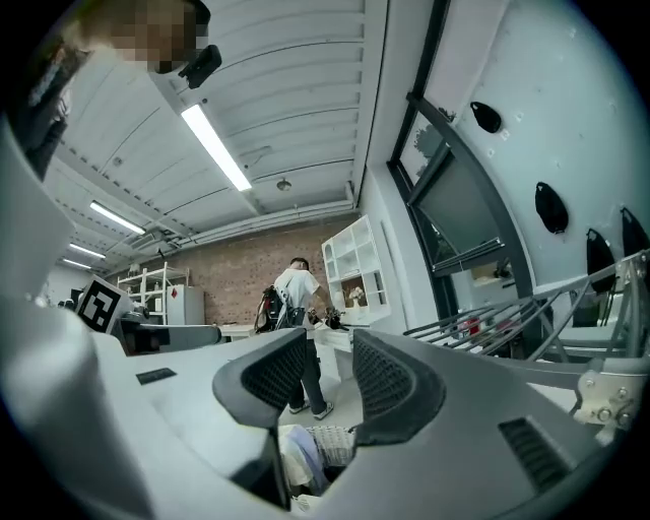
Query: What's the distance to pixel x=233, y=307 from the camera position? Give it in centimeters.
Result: 253.3
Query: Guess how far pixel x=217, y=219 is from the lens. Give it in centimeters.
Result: 282.1
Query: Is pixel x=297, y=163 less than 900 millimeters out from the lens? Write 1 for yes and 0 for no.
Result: 0
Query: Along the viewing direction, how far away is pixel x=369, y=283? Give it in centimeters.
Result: 178.9
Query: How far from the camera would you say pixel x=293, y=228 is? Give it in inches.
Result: 113.5
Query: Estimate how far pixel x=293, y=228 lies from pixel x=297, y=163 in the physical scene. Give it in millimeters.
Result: 1223
